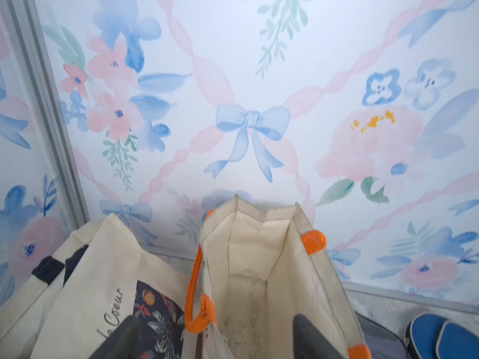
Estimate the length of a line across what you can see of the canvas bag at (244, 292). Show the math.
Real span ~ 22.7 cm
Endpoints: (187, 297), (342, 286)
Span in pixels = sqrt((342 - 187)**2 + (297 - 286)**2) = 155 px
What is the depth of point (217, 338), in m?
0.245
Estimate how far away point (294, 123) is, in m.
0.432
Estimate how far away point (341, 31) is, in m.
0.351
